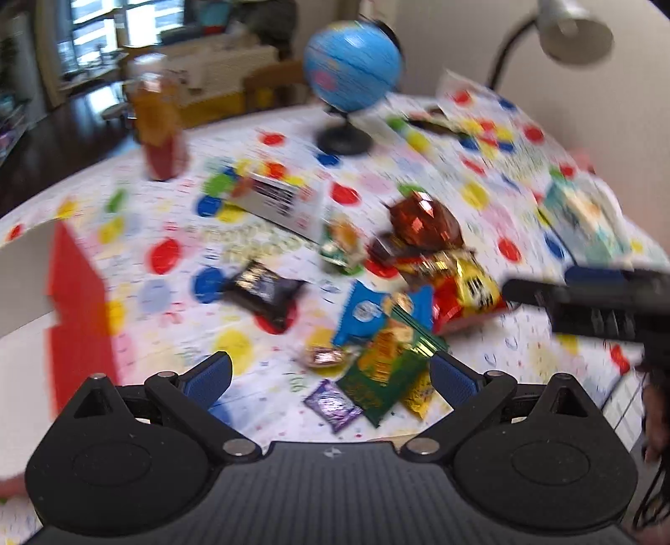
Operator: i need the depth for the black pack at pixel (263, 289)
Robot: approx. 27.8 centimetres
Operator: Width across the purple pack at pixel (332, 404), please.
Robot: approx. 2.8 centimetres
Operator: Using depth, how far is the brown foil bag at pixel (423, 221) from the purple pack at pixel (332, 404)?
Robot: approx. 20.3 centimetres
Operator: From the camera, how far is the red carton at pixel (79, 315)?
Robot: approx. 19.8 centimetres
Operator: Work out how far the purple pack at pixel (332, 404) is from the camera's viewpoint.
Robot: approx. 24.3 centimetres
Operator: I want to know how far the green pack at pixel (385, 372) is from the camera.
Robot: approx. 22.8 centimetres
